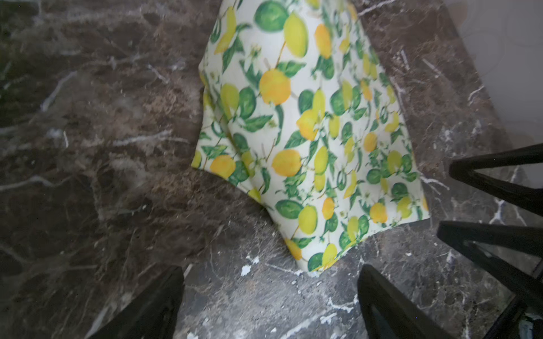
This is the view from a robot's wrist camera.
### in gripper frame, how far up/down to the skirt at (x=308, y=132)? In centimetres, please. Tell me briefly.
Shift 4.5 cm up.

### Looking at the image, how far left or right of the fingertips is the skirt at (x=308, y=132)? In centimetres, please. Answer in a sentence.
The TCP must translate sideways to align with the skirt at (x=308, y=132), by 3.3 cm to the right.

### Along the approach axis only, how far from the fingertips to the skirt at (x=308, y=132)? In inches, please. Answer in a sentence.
The fingertips would draw even with the skirt at (x=308, y=132) after a forward move of 3.3 in.

